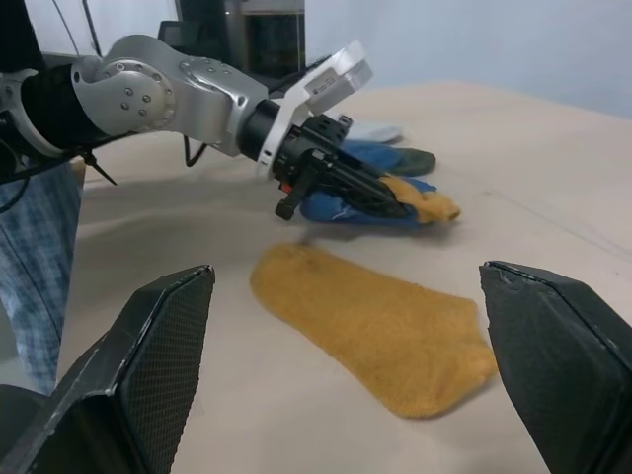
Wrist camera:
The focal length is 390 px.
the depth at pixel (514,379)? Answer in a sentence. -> The z-distance from the camera to pixel (514,379) is 8.3 cm.
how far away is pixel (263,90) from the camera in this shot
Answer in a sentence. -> The camera sees pixel (263,90) at a depth of 30.7 cm.
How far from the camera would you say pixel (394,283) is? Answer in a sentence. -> The distance between the lens and pixel (394,283) is 25.8 cm.
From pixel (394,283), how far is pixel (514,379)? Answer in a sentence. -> Pixel (394,283) and pixel (514,379) are 17.6 cm apart.
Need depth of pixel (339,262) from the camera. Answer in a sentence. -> The range from the camera to pixel (339,262) is 28.0 cm.
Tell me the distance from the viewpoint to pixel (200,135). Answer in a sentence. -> The image puts pixel (200,135) at a depth of 30.5 cm.
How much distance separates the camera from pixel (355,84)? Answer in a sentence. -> In camera coordinates, pixel (355,84) has a depth of 27.9 cm.
